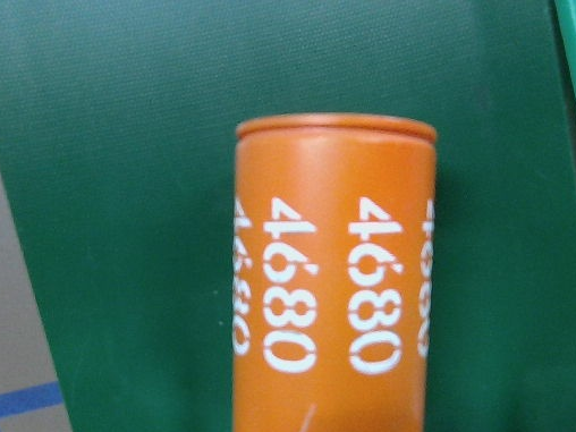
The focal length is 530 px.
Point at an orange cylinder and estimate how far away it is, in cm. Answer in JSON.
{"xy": [335, 187], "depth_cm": 10.3}
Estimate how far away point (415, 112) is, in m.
0.137
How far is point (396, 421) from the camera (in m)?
0.112
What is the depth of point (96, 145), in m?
0.139
